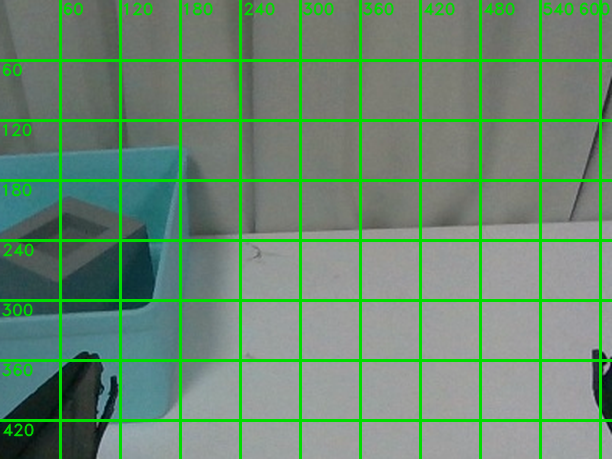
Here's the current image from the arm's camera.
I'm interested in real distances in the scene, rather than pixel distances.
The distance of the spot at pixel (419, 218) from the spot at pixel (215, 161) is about 21.4 centimetres.
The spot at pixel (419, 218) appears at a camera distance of 63.5 centimetres.
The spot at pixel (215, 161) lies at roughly 57.8 centimetres from the camera.
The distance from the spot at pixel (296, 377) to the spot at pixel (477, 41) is 31.7 centimetres.
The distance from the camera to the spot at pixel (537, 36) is 51.9 centimetres.
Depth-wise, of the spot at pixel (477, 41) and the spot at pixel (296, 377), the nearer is the spot at pixel (296, 377).
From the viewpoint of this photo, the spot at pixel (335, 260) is 58.6 centimetres away.
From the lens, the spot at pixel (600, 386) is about 10.7 centimetres away.
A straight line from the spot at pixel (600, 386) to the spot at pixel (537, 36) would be 47.5 centimetres long.
